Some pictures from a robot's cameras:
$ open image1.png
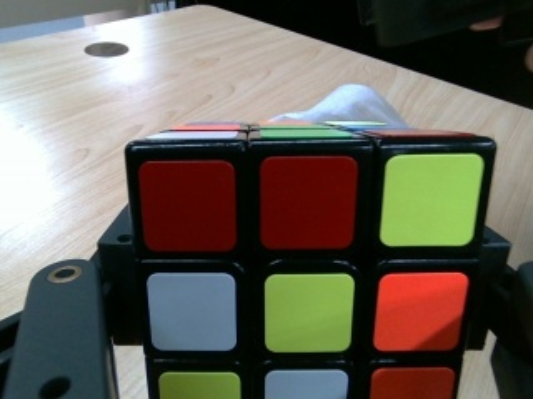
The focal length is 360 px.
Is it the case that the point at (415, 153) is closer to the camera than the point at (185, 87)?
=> Yes.
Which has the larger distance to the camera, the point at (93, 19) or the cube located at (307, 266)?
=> point at (93, 19)
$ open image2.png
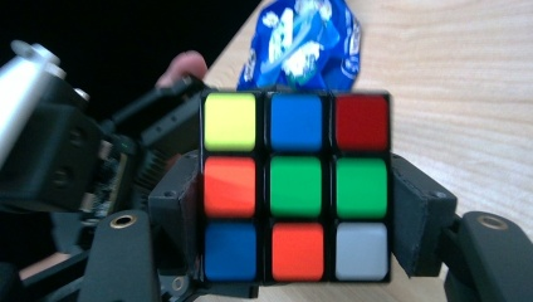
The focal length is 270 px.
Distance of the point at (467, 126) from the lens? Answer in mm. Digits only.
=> 172
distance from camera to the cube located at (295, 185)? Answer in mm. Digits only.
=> 85
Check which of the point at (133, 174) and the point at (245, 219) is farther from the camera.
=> point at (133, 174)
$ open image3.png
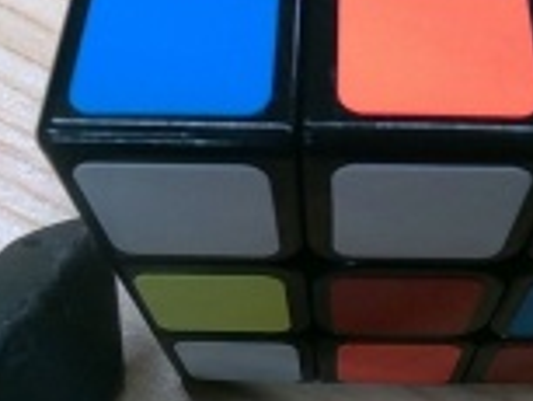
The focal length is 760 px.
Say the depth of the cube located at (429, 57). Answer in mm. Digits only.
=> 51
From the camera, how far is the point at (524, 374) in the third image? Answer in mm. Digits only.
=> 94
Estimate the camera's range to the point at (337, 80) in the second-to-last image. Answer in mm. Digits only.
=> 247
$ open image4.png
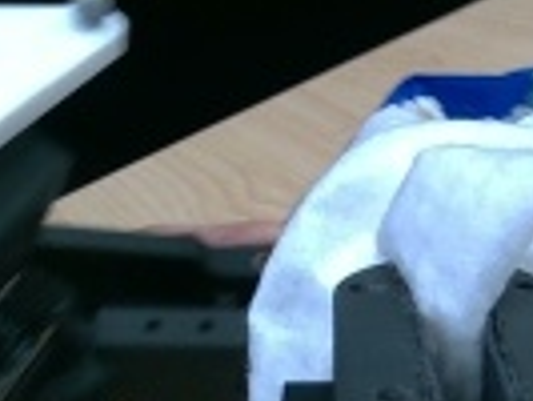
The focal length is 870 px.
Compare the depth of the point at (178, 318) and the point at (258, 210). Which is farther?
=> point at (258, 210)
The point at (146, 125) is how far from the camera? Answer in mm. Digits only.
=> 792
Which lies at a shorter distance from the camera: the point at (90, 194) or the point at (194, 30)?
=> point at (90, 194)
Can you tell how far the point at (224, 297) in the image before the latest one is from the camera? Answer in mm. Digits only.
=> 69
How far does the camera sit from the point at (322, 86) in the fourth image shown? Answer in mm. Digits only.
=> 535
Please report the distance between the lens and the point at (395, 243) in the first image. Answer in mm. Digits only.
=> 67
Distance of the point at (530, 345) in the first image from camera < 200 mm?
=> Yes.
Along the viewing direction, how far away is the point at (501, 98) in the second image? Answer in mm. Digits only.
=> 169
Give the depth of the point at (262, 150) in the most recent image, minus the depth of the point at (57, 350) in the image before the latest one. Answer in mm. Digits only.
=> 405
